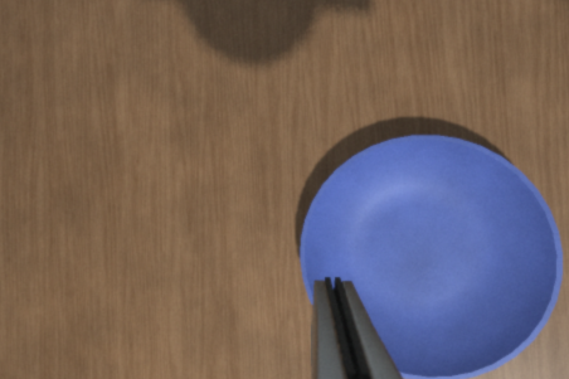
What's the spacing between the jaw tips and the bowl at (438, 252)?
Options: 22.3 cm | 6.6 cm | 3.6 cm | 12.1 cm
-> 22.3 cm
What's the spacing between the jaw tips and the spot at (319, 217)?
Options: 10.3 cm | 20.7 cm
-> 20.7 cm
